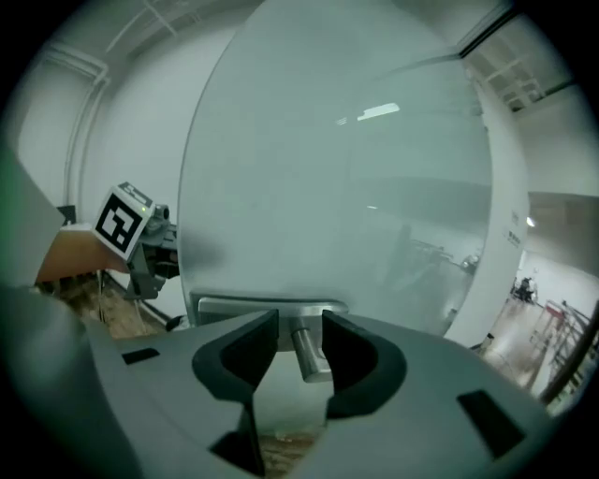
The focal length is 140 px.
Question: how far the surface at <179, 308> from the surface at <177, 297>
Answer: roughly 10.1 cm

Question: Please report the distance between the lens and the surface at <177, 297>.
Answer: roughly 87.1 cm

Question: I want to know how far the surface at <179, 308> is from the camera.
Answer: roughly 87.5 cm

